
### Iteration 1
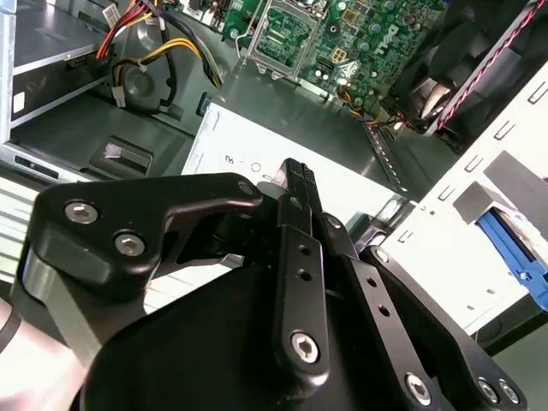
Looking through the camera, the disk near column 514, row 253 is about 312 mm away.

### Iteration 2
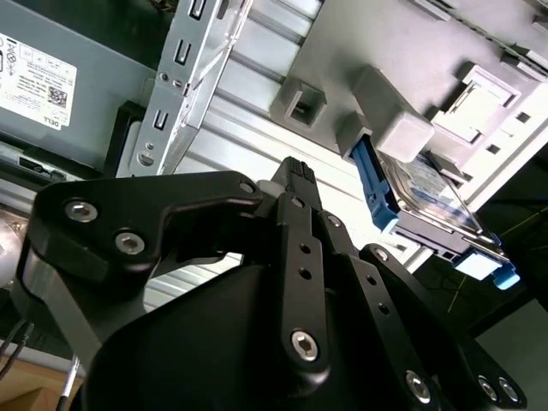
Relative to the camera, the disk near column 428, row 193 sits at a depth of 271 mm.

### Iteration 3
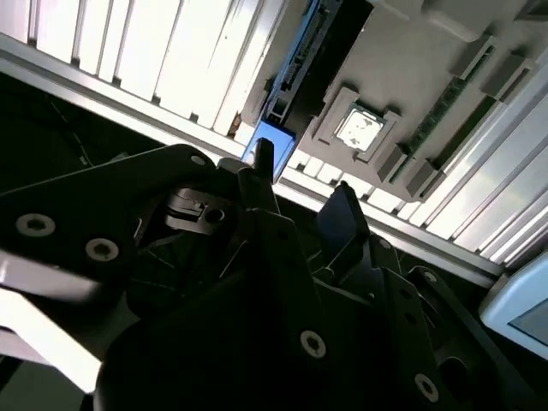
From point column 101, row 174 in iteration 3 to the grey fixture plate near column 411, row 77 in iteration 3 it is 290 mm.
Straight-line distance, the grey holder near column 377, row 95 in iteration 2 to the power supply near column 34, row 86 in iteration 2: 229 mm.
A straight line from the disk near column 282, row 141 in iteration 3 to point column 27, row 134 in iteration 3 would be 1416 mm long.
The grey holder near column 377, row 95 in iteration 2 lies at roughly 263 mm from the camera.
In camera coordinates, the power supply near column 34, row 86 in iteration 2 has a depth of 188 mm.
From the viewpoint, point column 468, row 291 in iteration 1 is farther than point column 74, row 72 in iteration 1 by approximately 223 mm.
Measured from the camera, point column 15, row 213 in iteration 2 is 439 mm away.
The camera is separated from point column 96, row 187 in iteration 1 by 82 mm.
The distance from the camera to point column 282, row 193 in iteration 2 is 124 mm.
